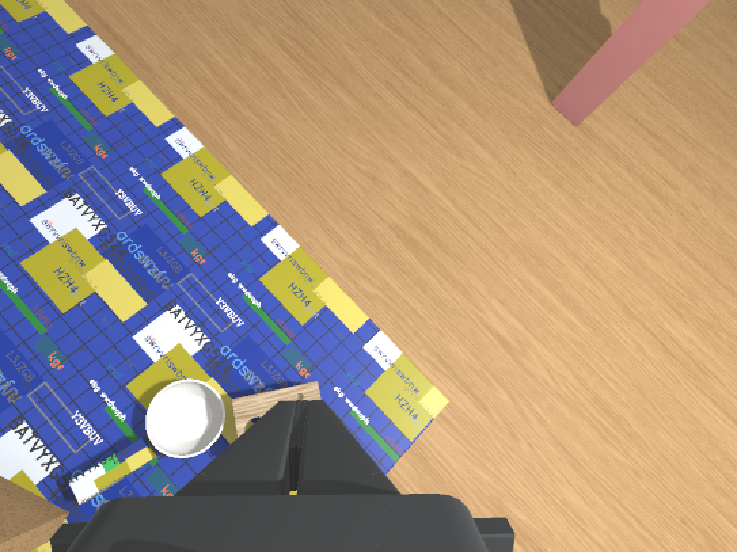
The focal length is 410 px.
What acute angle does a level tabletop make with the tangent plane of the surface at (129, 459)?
0 degrees
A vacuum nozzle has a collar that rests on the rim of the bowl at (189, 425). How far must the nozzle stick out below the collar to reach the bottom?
2.0 centimeters
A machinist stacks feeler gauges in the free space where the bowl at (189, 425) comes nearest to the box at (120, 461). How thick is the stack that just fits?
0.6 centimeters
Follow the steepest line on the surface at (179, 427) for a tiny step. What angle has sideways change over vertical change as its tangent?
90 degrees
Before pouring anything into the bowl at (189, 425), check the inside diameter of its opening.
7.9 centimeters
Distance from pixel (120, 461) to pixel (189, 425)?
7.6 centimeters
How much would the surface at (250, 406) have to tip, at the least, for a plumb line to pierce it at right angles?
0 degrees
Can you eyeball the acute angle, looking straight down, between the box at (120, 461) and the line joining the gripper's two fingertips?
33 degrees
